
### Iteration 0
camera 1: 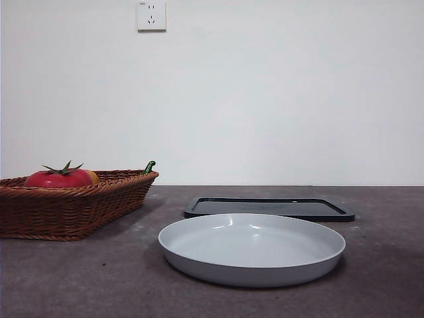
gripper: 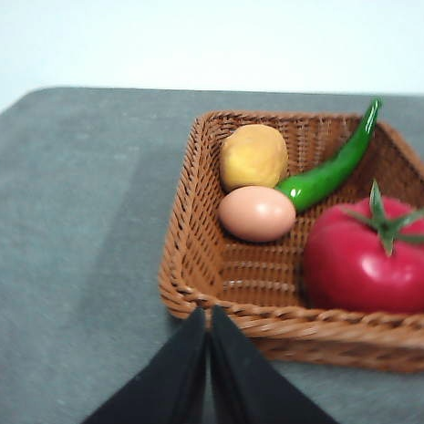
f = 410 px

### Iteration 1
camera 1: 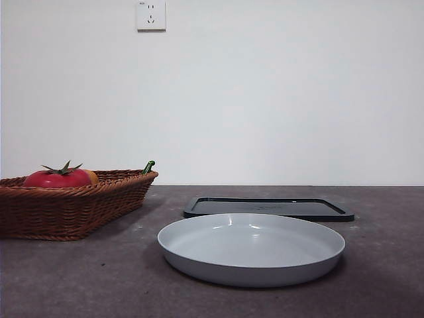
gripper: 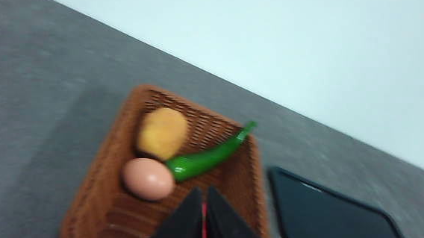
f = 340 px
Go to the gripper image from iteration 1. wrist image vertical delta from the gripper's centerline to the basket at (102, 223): Down: 14.6 centimeters

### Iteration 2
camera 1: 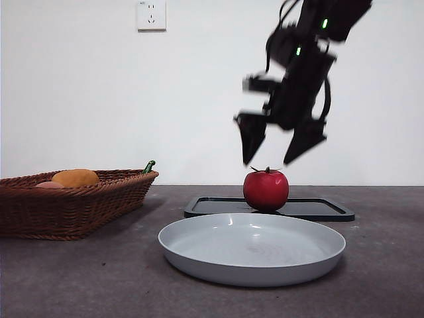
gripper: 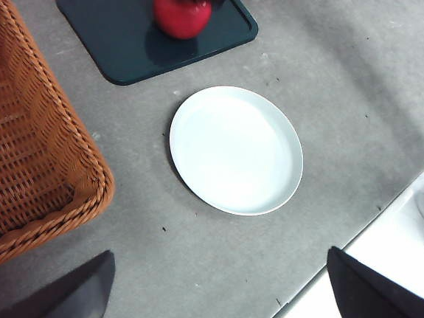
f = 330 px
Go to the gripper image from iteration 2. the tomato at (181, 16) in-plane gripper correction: Left: 5.6 centimeters and up: 11.6 centimeters
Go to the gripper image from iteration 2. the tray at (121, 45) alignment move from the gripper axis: Left: 13.8 centimeters and up: 7.9 centimeters
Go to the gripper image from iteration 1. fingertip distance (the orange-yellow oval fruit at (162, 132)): 29.1 centimeters
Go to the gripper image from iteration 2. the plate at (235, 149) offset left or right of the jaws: Right: 1.7 centimeters
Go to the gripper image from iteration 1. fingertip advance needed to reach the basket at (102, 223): 17.1 centimeters
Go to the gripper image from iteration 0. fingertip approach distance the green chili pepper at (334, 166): 26.9 centimeters
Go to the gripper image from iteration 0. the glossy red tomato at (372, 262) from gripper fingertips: 13.1 centimeters
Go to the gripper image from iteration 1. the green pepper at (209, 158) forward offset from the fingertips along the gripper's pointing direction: 29.9 centimeters
